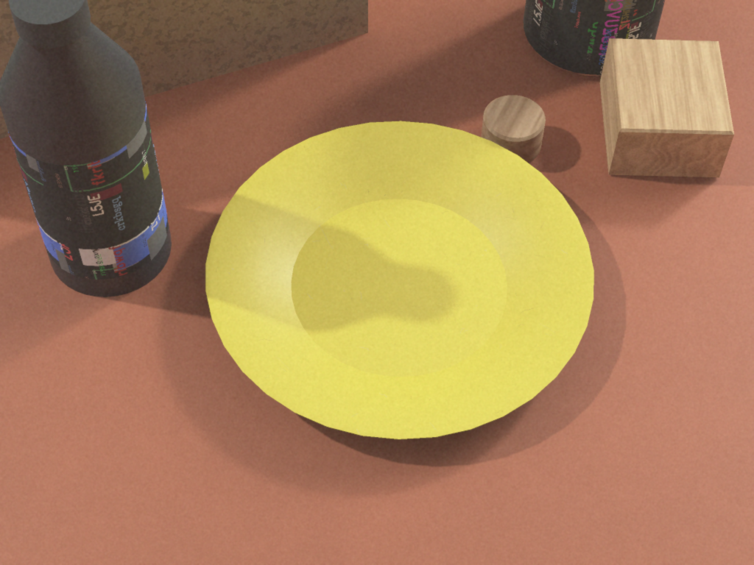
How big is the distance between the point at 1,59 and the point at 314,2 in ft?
0.548

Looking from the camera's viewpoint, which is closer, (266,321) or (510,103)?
(266,321)

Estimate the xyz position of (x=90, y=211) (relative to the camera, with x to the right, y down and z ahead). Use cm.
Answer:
(-12.7, -3.2, 59.9)

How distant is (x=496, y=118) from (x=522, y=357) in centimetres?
13.8

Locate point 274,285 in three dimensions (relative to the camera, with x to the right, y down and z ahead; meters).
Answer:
(-0.049, 0.001, 0.650)

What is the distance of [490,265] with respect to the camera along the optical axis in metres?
0.663

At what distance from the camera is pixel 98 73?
1.817 feet

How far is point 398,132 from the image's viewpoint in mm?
694

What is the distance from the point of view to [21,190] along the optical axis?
69.1 cm

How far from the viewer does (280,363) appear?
2.030 feet

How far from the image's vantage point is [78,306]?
0.651 m

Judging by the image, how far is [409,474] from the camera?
0.602 meters

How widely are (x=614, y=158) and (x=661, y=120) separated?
0.031 metres

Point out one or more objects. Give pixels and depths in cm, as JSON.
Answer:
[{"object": "plate", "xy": [399, 279], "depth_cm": 65.7}, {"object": "block", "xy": [665, 108], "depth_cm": 68.0}]

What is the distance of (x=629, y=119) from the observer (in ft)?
2.216

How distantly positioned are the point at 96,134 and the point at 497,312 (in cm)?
20.8

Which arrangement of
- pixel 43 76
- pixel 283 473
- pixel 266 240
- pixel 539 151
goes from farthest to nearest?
pixel 539 151
pixel 266 240
pixel 283 473
pixel 43 76

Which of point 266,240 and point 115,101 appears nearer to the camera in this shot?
point 115,101
